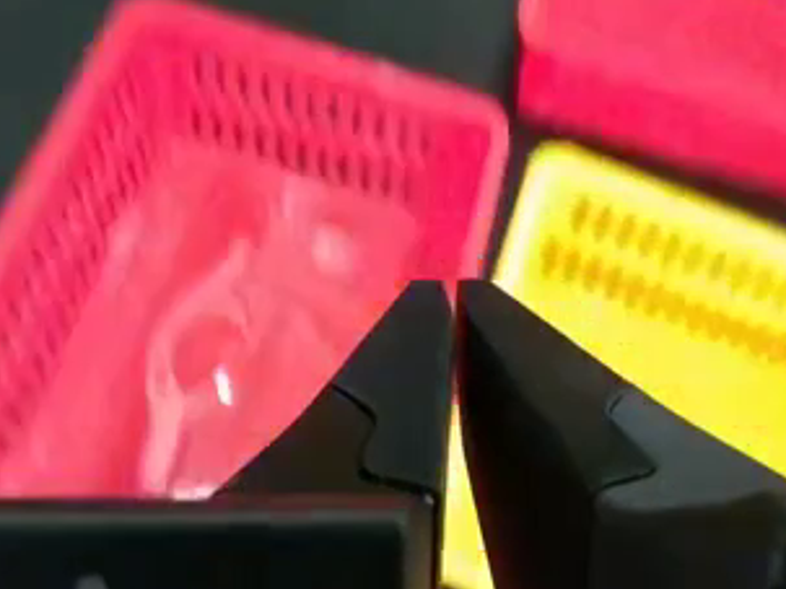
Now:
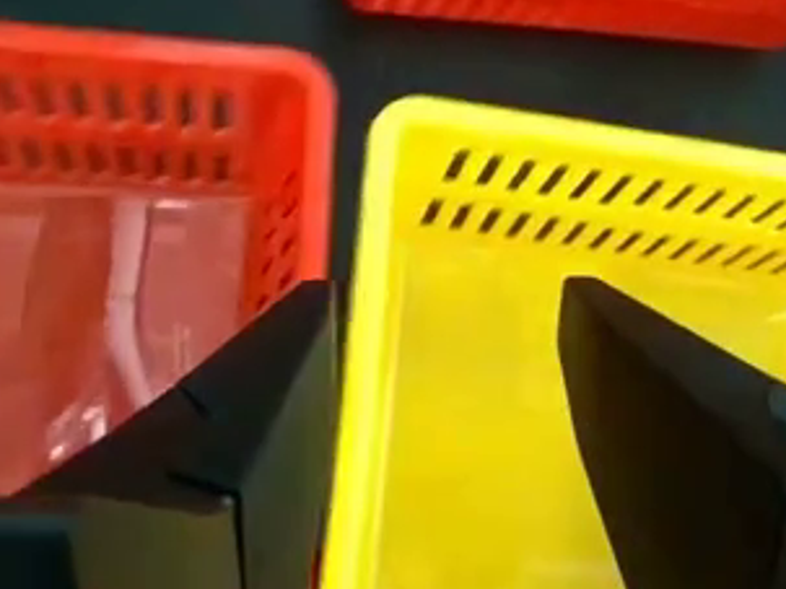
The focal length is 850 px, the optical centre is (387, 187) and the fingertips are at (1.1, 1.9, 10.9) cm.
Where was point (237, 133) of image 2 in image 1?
[430, 167]
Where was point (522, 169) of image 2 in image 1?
[631, 225]
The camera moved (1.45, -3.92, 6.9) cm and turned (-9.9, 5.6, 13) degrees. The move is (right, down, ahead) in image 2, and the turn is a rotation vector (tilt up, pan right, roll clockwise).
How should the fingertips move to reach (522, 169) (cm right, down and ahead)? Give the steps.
Same point in image 1: (631, 225)
Lens distortion: small
Without the rotation = (631, 225) rotated by (9.9, -5.6, -13) degrees = (532, 33)
Parallax in y = 33 - 169 = -136 px
Pixels from centre = 33 - 187 = -154 px
Depth = (focal length * move down - pixels from centre * move ahead) / parallax = (850 * (-3.92) - (-154) * 6.9) / (-136) = (-3332 - (-1062.6)) / (-136) = -2269.4 / (-136) = 16.7 cm
Right of the camera = (x - centre x) * depth / focal length = (522 - 387) * 16.7 / 850 = 2.7 cm
Down from the camera = (y - centre y) * depth / focal length = (169 - 187) * 16.7 / 850 = -0.4 cm
From the fingertips = (right, down, depth) - fingertips = (2.7, -0.4, 16.7) - (1.1, 1.9, 10.9) = (1.6, -2.3, 5.8) cm
Between the fingers? no
